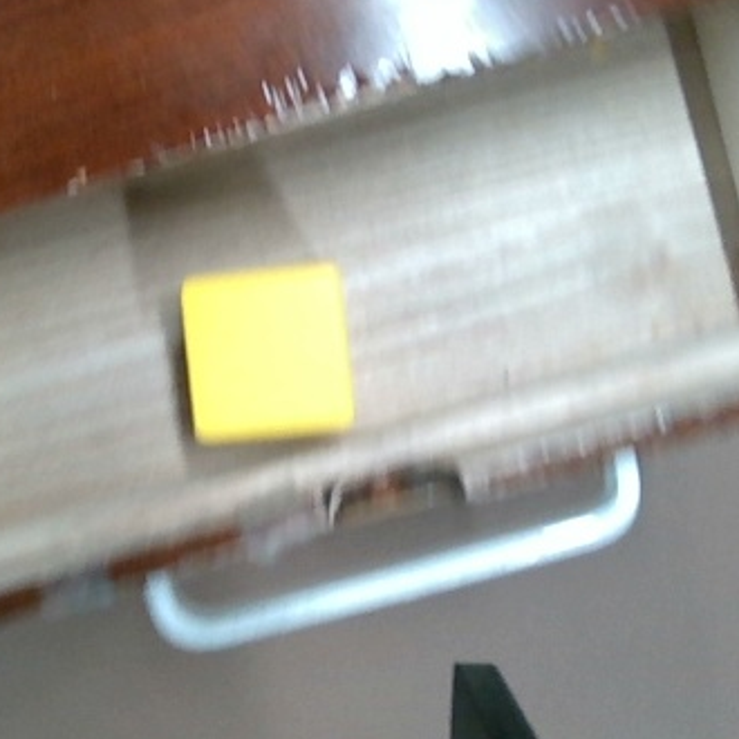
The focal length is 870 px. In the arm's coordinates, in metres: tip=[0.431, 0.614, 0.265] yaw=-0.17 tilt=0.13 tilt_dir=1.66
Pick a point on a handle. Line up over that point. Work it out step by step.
Handle: pixel (195, 628)
Where the gripper would land: (256, 495)
Gap right in the image ≈ -0.015 m
Gap up in the image ≈ -0.026 m
Image right, in the arm's axes = (cos(yaw), sin(yaw)) = (cos(-0.17), sin(-0.17)) = (0.986, -0.169)
Image up, in the arm's axes = (-sin(yaw), cos(yaw)) = (0.169, 0.986)
Move = gap right × image right + gap up × image up = -0.015 × (0.986, -0.169) + (-0.026) × (0.169, 0.986) = (-0.019, -0.023) m
New position = tip + move = (0.431, 0.614) + (-0.019, -0.023) = (0.412, 0.591) m
Distance to move = √((-0.019)² + (-0.023)²) = 0.030 m
Lined up to begin with (within 0.02 m)? 0.030 ≥ 0.02, so no
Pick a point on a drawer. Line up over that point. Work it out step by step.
Drawer: pixel (603, 242)
Where the gripper would land: (256, 495)
Gap right in the image ≈ 0.130 m
Gap up in the image ≈ 0.106 m
Image right, in the arm's axes = (cos(yaw), sin(yaw)) = (cos(-0.17), sin(-0.17)) = (0.986, -0.169)
Image up, in the arm's axes = (-sin(yaw), cos(yaw)) = (0.169, 0.986)
Move = gap right × image right + gap up × image up = 0.130 × (0.986, -0.169) + 0.106 × (0.169, 0.986) = (0.146, 0.083) m
New position = tip + move = (0.431, 0.614) + (0.146, 0.083) = (0.577, 0.697) m
Distance to move = √(0.146² + 0.083²) = 0.168 m
Lined up to begin with (within 0.02 m)? 0.168 ≥ 0.02, so no
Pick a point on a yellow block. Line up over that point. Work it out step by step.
Yellow block: pixel (265, 330)
Where the gripper would land: (256, 495)
Gap right in the image ≈ 0.010 m
Gap up in the image ≈ 0.073 m
Image right, in the arm's axes = (cos(yaw), sin(yaw)) = (cos(-0.17), sin(-0.17)) = (0.986, -0.169)
Image up, in the arm's axes = (-sin(yaw), cos(yaw)) = (0.169, 0.986)
Move = gap right × image right + gap up × image up = 0.010 × (0.986, -0.169) + 0.073 × (0.169, 0.986) = (0.022, 0.070) m
New position = tip + move = (0.431, 0.614) + (0.022, 0.070) = (0.453, 0.684) m
Distance to move = √(0.022² + 0.070²) = 0.073 m
Lined up to begin with (within 0.02 m)? 0.073 ≥ 0.02, so no
